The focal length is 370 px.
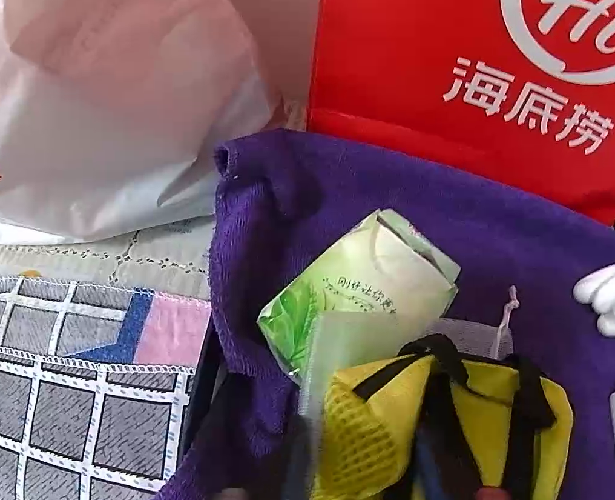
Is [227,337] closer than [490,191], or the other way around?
[227,337]

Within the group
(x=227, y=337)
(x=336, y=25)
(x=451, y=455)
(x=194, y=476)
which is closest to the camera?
(x=451, y=455)

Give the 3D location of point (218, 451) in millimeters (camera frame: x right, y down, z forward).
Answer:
(-34, 68, 115)

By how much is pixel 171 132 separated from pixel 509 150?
0.565 ft

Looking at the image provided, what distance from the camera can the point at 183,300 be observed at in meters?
0.178

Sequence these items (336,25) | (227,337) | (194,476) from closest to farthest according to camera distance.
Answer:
1. (194,476)
2. (227,337)
3. (336,25)

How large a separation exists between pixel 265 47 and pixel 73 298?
0.172 meters

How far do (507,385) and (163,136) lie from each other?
177mm

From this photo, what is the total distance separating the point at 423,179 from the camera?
198 mm

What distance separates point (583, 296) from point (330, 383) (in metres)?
0.180

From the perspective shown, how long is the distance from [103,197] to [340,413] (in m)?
0.142

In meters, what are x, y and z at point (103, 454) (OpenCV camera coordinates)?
(-0.095, 0.083, 0.130)

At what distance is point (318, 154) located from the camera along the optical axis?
19.6 centimetres

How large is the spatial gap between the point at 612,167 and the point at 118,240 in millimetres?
291

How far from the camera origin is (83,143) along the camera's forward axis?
0.125 m

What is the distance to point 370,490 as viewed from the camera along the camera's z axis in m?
0.094

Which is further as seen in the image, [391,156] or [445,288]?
[391,156]

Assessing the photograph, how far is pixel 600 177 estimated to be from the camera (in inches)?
6.91

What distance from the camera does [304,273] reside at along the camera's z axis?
15.5cm

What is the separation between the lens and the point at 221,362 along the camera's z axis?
132 mm

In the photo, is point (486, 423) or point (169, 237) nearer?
point (486, 423)

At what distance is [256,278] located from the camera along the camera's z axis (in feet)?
0.518

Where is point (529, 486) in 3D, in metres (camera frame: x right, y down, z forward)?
(0.086, 0.089, 0.104)
